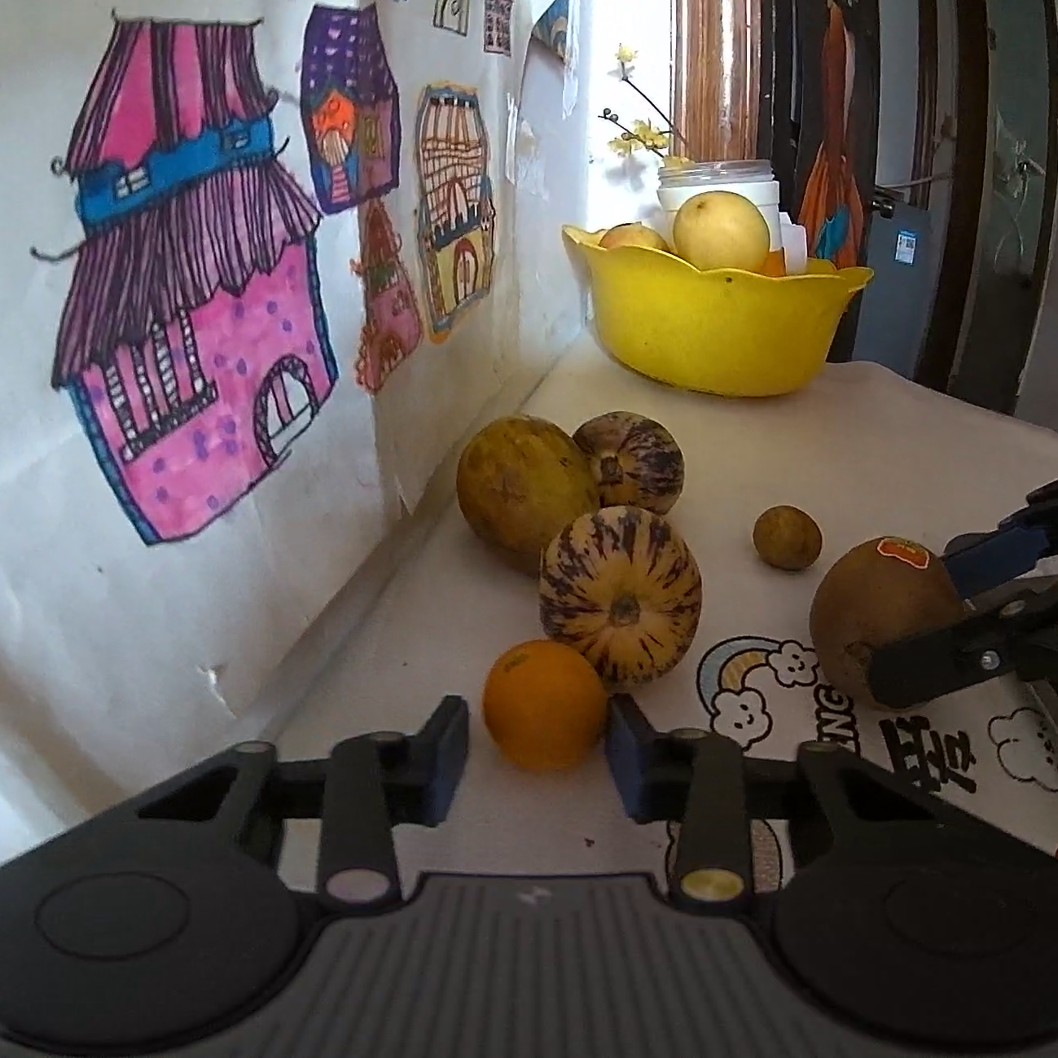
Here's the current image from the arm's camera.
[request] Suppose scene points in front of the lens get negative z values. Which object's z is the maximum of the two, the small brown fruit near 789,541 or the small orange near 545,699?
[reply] The small orange
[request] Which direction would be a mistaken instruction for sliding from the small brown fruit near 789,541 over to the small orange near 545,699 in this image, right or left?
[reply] Right
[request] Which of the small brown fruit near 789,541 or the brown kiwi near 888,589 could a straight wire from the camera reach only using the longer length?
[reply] The small brown fruit
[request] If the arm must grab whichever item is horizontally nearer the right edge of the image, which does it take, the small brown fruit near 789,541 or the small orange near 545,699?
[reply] The small brown fruit
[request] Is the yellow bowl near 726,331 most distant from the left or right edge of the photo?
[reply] Left
